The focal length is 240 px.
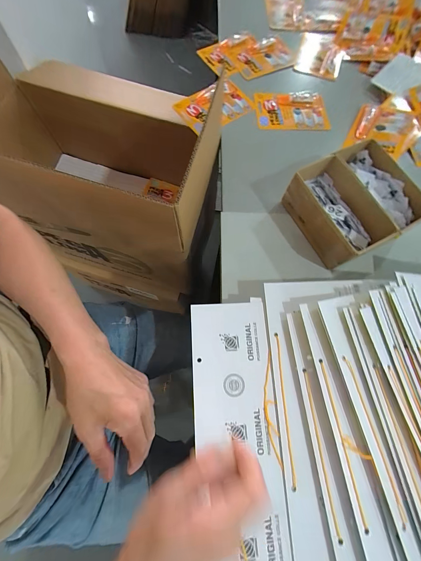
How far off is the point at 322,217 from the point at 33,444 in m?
0.490

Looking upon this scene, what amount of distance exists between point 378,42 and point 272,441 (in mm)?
850

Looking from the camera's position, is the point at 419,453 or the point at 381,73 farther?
the point at 381,73

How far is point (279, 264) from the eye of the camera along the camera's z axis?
1.382 feet

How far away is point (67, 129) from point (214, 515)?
0.809 meters

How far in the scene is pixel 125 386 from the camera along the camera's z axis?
0.266 meters

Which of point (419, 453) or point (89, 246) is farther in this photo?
point (89, 246)

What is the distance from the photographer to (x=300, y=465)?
0.961ft

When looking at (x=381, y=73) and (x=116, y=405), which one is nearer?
(x=116, y=405)

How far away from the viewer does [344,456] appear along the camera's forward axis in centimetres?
28.5

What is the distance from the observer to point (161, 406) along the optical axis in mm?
1005

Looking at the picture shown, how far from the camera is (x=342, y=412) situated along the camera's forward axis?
298mm

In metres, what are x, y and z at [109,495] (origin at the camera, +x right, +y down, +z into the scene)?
(-0.161, 0.342, 0.383)

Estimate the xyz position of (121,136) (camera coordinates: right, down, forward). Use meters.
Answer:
(-0.220, -0.355, 0.595)

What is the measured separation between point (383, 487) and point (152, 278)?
62.3 cm

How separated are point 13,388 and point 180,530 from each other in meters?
0.227

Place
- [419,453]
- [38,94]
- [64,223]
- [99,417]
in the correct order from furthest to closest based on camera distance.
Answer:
[38,94] > [64,223] > [419,453] > [99,417]

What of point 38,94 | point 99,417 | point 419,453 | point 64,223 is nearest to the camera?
point 99,417

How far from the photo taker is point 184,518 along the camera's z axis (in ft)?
0.562

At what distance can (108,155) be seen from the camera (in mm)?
665

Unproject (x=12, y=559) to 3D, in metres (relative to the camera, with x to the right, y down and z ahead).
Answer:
(-0.718, 1.014, 0.875)

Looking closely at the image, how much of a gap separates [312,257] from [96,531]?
55.5 cm

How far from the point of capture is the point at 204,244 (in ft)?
2.029
